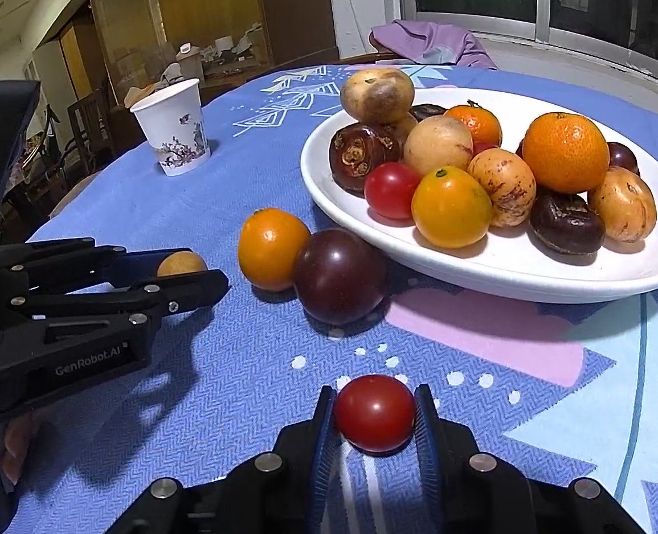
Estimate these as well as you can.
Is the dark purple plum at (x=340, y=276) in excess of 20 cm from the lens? Nope
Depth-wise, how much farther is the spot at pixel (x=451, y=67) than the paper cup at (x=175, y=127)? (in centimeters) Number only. 15.6
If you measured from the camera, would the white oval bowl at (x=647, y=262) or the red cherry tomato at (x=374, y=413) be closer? red cherry tomato
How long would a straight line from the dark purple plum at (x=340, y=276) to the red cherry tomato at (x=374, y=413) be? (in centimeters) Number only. 5.3
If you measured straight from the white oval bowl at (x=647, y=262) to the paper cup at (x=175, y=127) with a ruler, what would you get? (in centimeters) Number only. 37.5
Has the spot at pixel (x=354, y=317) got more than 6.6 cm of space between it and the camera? Yep
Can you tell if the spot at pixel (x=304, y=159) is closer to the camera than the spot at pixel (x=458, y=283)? Nope
